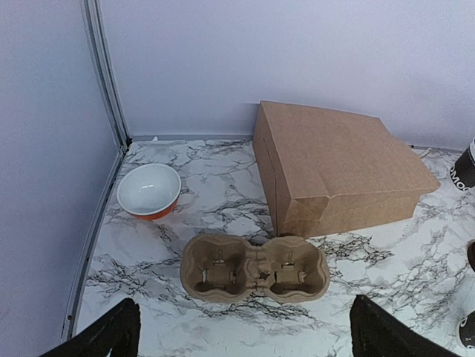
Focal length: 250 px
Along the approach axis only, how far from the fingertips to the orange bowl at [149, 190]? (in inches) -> 13.5 inches.
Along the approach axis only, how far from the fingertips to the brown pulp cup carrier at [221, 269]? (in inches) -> 8.8 inches.
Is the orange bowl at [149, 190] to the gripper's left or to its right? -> Left.
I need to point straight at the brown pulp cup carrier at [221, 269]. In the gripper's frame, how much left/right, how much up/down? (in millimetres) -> Left by 34 millimetres / down by 191 millimetres.
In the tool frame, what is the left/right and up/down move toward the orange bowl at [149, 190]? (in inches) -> Left by 7.0 inches / down by 4.4 inches.
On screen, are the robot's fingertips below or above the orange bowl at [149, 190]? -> Below.
